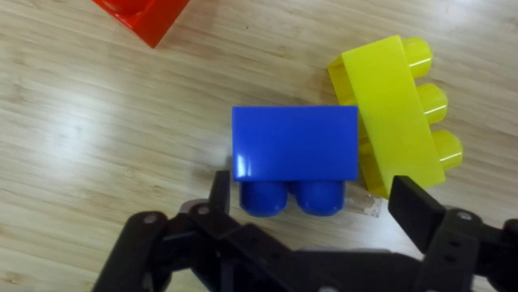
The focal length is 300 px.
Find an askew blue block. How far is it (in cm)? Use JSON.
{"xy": [294, 141], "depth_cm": 15.5}
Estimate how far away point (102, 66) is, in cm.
20.2
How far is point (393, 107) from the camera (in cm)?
18.1
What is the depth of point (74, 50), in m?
0.201
